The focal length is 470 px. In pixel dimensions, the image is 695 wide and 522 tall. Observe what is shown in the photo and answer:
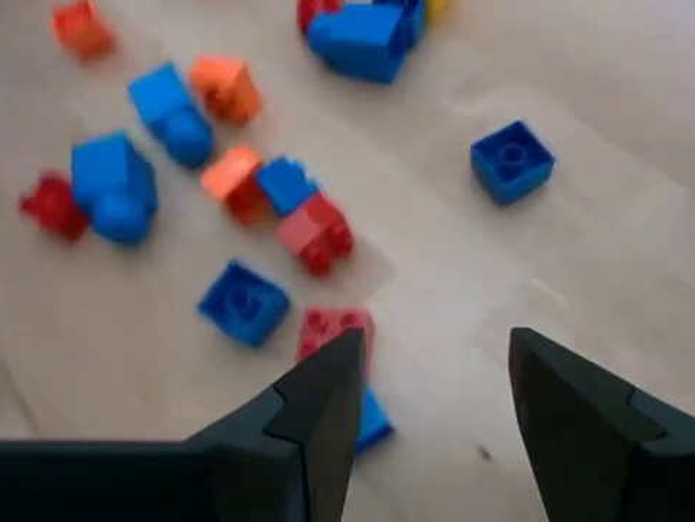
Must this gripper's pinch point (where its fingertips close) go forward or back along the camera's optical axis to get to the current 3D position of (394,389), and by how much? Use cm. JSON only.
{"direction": "forward", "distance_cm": 11.6}

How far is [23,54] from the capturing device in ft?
1.25

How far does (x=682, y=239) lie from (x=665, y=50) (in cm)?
13.2

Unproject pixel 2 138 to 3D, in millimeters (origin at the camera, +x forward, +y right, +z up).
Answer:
(345, -237, 85)

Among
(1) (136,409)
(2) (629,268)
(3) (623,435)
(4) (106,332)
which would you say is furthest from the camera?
(4) (106,332)

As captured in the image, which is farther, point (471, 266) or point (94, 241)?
point (94, 241)

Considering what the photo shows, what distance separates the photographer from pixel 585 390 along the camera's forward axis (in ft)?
0.23

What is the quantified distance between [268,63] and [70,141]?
14.3cm

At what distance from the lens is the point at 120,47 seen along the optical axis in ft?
1.19

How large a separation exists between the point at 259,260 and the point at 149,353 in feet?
0.24

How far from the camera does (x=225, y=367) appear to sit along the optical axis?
0.24 m

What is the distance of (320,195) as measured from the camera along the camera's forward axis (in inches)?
9.39

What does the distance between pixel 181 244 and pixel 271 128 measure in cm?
9.1

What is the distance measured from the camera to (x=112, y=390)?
252 mm

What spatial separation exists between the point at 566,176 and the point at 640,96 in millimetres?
73

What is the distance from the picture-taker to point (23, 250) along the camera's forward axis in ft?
0.99

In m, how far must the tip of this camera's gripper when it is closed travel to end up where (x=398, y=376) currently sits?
0.12

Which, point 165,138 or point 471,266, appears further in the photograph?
point 165,138

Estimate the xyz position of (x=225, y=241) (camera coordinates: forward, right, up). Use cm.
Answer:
(27.6, -6.9, 1.1)

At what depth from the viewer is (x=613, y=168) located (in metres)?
0.25

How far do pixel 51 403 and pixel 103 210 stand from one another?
104mm

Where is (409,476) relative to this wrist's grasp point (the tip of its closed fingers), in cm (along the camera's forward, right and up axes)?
(9.9, 0.7, -7.7)

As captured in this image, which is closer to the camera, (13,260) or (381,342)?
(381,342)

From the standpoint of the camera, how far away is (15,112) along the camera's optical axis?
0.35 meters

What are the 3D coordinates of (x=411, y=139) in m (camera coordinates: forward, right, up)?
(0.280, 0.039, 0.073)

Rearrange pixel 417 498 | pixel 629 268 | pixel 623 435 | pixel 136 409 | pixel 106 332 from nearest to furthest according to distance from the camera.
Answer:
pixel 623 435, pixel 417 498, pixel 629 268, pixel 136 409, pixel 106 332

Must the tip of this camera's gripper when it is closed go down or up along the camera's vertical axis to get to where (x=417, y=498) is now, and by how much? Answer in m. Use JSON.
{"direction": "down", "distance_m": 0.085}
